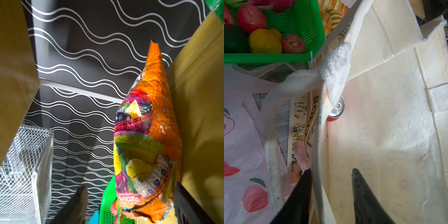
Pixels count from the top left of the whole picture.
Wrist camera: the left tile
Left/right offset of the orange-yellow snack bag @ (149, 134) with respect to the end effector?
Right 0.6 inches

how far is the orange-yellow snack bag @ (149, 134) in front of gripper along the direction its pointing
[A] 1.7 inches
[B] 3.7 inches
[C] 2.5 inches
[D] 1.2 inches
D

